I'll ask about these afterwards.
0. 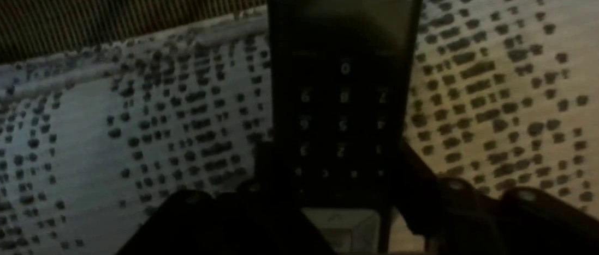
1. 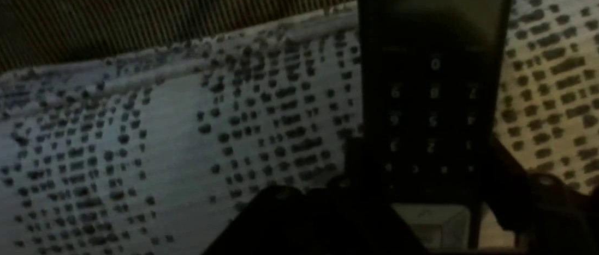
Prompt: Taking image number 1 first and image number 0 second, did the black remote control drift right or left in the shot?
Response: Left

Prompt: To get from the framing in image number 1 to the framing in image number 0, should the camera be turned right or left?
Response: Right

